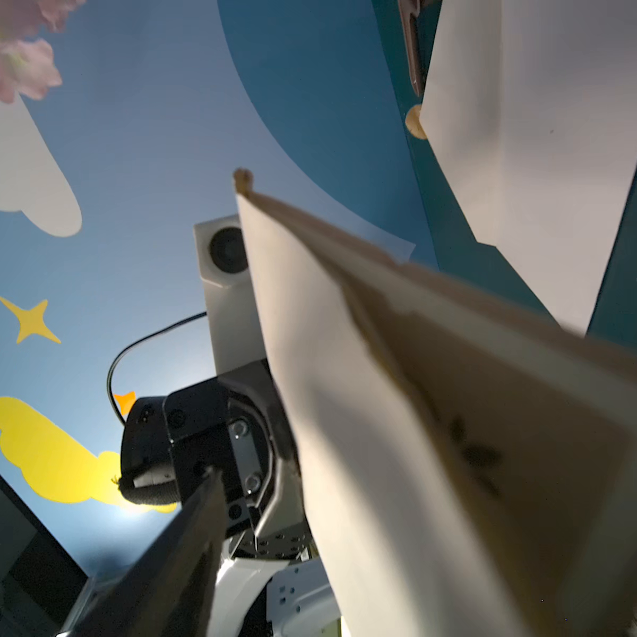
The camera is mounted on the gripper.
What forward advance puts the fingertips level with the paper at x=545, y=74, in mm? 148 millimeters
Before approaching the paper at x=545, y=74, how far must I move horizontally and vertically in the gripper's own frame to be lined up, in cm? 10.5 centimeters to the right / 10.2 centimeters up
